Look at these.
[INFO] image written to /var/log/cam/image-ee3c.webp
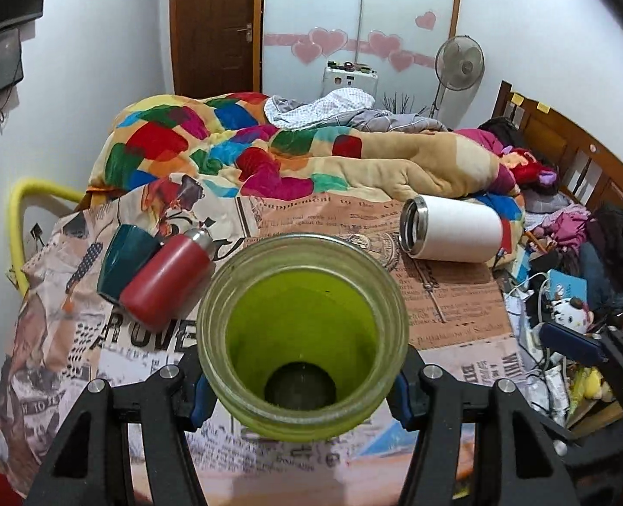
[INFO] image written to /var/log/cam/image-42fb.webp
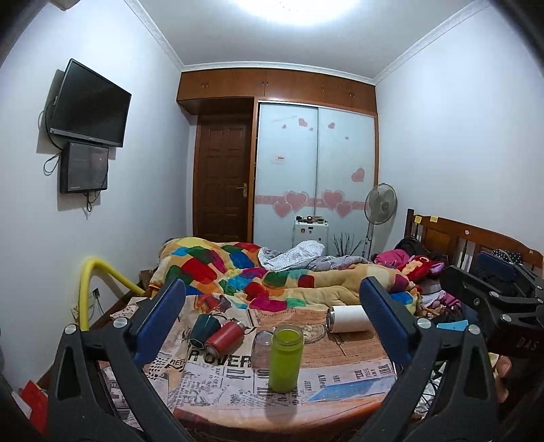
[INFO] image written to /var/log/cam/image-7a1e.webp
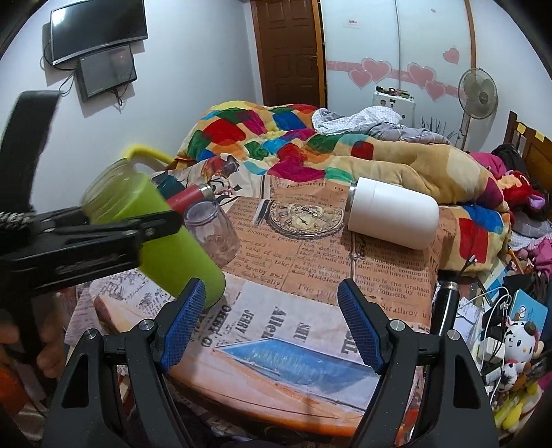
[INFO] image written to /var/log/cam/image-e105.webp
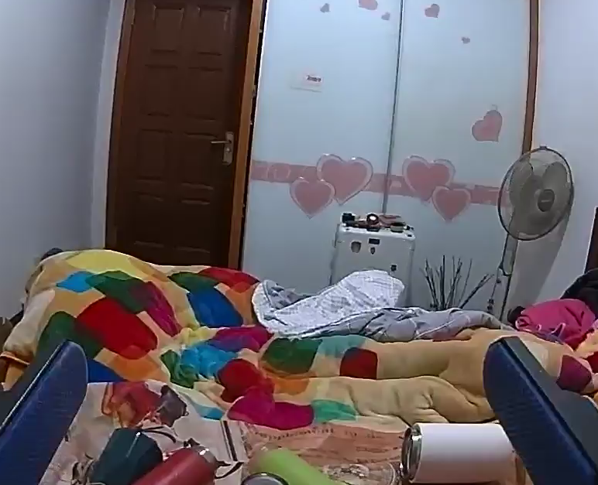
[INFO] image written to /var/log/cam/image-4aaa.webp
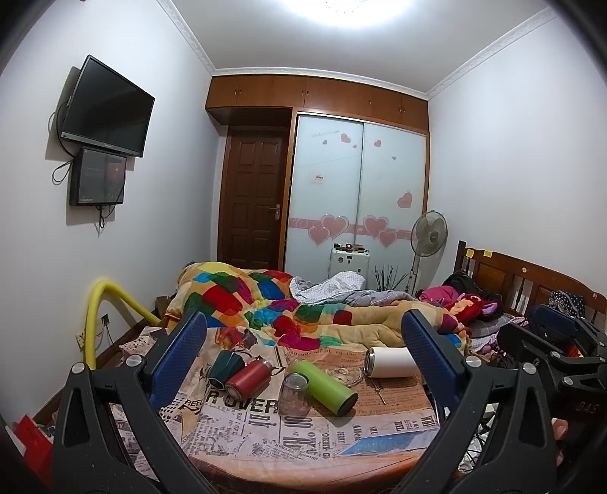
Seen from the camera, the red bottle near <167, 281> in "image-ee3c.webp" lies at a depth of 245 mm.
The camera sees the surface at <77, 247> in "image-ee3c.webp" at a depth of 446 mm.
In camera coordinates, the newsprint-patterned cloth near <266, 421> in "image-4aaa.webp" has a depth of 377 mm.
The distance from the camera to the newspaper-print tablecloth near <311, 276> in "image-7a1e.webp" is 280 mm.
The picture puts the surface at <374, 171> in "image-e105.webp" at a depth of 2399 mm.
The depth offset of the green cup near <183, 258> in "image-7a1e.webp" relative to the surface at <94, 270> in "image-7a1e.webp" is 98 mm.
